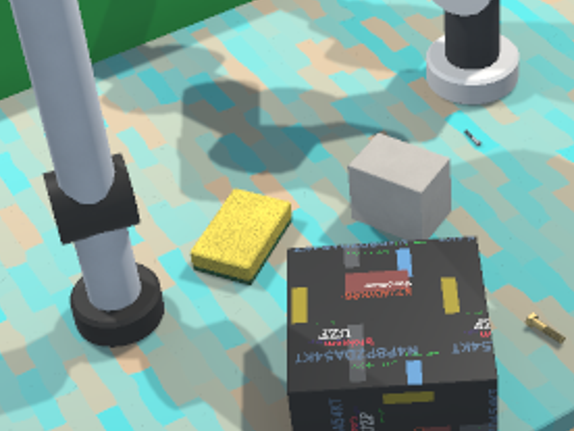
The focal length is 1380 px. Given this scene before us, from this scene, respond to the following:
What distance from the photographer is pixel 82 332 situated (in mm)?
1322

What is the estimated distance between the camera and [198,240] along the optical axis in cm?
137.9

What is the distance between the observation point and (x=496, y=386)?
3.734 ft

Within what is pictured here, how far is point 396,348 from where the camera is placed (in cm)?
116.6

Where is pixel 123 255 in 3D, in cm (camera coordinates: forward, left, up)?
(127.3, 15.0, -3.6)

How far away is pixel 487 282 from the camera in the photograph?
1338 mm

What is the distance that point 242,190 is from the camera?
4.683 ft

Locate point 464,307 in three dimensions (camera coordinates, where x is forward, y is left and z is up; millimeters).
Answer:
(1193, -154, -79)

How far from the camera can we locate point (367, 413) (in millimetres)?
1161

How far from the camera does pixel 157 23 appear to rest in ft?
5.477

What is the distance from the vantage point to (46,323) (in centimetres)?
135.2
